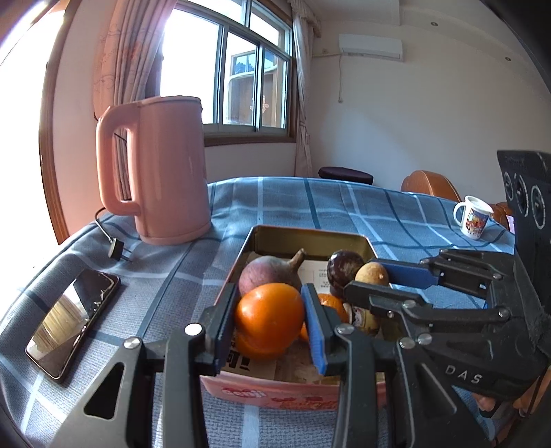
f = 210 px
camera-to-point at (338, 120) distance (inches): 86.9
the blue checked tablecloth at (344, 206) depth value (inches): 16.8
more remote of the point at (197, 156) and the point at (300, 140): point at (300, 140)
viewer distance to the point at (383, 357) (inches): 2.5
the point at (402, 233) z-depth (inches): 14.6
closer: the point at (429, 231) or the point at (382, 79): point at (429, 231)
